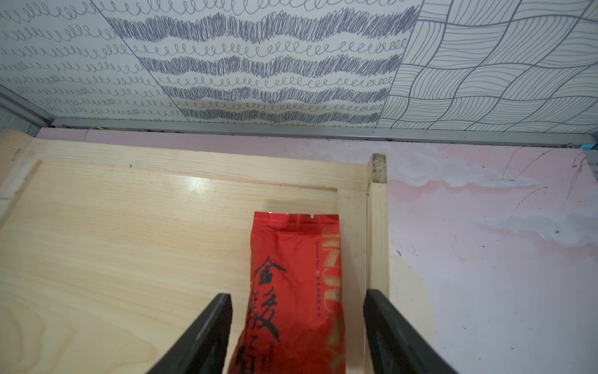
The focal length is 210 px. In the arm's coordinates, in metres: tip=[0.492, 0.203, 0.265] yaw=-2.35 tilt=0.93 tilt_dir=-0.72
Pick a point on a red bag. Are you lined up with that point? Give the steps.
Red bag: at (291, 339)
Where the gripper would land if it went straight down: (298, 302)
Error right in the picture ≈ -0.003 m
Error up in the picture ≈ -0.014 m
Picture right, in the arm's axes = (cos(yaw), sin(yaw)) = (cos(-2.35), sin(-2.35)) = (-0.703, -0.711)
Picture up, in the arm's axes = (-sin(yaw), cos(yaw)) = (0.711, -0.703)
Move = error right · picture right + error up · picture up = -0.003 · (-0.703, -0.711) + (-0.014) · (0.711, -0.703) = (-0.008, 0.012) m
New position = tip + move = (0.492, 0.203) + (-0.008, 0.012) = (0.484, 0.215) m
Length of the move = √((-0.008)² + 0.012²) = 0.014 m
Lined up (within 0.02 m)? 0.014 < 0.02, so yes
